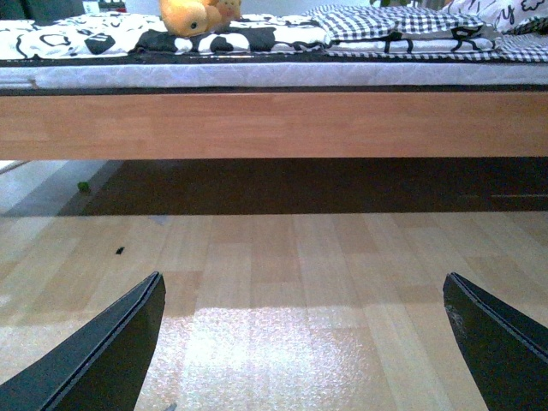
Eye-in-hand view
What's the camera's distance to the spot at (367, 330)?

29 inches

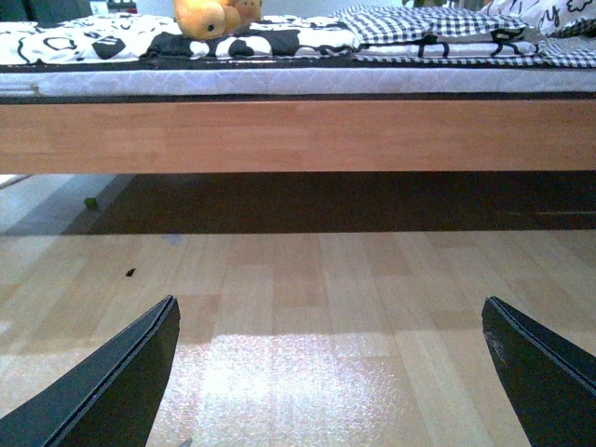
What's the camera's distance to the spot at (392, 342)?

31 inches

